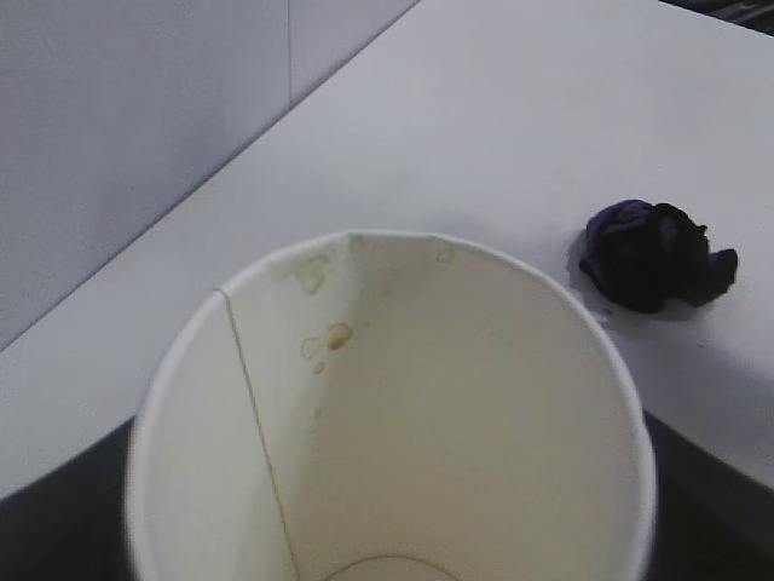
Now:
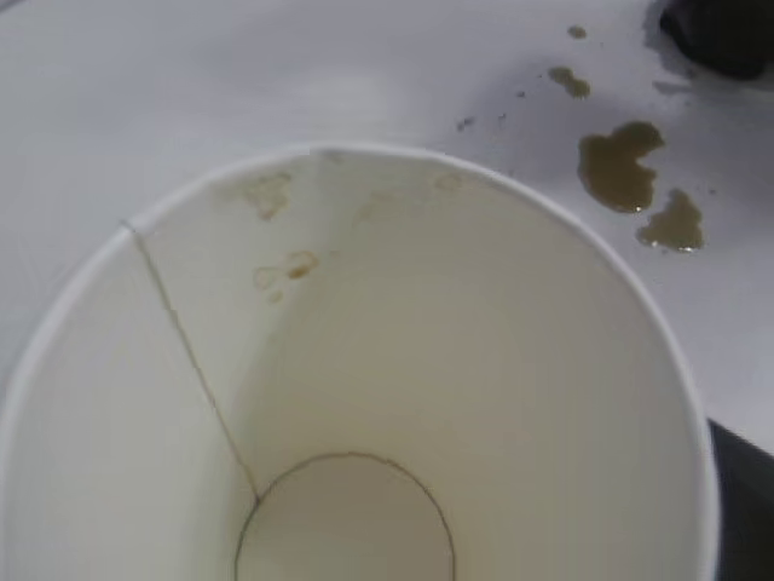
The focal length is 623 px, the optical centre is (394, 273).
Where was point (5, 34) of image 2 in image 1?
[61, 327]
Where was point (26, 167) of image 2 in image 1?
hidden
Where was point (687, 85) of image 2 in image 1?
[606, 321]
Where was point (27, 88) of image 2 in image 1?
[84, 377]
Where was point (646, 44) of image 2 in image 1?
[570, 285]
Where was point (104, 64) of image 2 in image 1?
[145, 347]
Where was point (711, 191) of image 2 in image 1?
hidden
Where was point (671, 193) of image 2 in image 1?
hidden
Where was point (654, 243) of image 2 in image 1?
hidden
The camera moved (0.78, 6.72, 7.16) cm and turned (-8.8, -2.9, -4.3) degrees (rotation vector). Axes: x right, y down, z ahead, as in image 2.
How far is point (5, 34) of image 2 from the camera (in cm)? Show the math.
Same point in image 1: (61, 327)
Lens distortion: small
Without the rotation = (61, 327) rotated by (8.8, 2.9, 4.3) degrees = (101, 208)
Parallax in y = 208 − 34 = 174 px
Pixels from centre = 208 − 273 = -65 px
Depth = (focal length × move down − pixels from centre × move ahead) / parallax = (623 × 6.72 − (-65) × 7.16) / 174 = (4186.56 − (-465.4)) / 174 = 4651.96 / 174 = 26.7 cm
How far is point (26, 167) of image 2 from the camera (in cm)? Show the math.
Same point in image 1: hidden, so can't triangulate
Depth ≈ 23.9 cm
